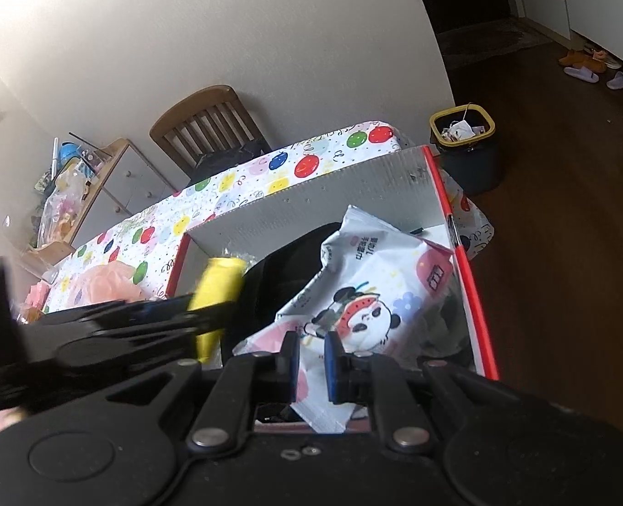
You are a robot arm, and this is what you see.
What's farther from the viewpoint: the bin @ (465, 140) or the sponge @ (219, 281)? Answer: The bin
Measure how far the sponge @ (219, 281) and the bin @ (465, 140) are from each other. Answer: 107.7 cm
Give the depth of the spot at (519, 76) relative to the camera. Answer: 152.8 cm
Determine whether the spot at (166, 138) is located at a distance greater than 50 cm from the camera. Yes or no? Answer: Yes
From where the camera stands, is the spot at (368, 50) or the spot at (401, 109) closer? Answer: The spot at (368, 50)
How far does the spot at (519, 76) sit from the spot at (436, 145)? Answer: 105.4 cm
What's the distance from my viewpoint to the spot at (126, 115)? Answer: 117.1 cm
